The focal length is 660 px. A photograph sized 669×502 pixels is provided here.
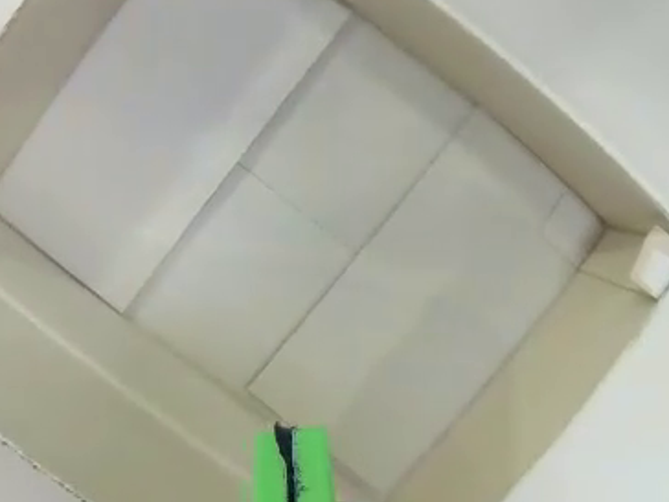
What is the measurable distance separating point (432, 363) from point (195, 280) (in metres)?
0.168

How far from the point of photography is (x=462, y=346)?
44.1 centimetres

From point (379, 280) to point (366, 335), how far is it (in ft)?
0.124

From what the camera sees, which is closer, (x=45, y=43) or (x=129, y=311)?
(x=45, y=43)

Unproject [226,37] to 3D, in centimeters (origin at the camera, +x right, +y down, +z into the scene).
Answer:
(-6.6, -13.8, 40.9)

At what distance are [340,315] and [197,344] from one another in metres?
0.097

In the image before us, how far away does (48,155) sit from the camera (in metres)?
0.409

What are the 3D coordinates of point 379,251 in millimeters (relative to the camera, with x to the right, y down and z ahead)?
(30, 0, 431)

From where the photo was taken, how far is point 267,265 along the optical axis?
16.81 inches

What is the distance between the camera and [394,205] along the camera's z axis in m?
0.428

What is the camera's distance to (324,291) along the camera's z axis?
0.431m

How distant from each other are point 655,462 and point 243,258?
28.7cm

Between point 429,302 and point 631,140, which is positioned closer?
point 631,140

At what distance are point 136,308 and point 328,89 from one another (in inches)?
7.48

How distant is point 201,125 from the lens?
414 millimetres

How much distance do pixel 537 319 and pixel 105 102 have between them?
1.060ft

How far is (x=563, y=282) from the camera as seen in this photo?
44.2cm

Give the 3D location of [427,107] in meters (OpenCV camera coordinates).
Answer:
(0.061, -0.093, 0.423)

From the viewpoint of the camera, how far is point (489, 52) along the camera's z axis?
1.061 ft

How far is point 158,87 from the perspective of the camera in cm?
41.0
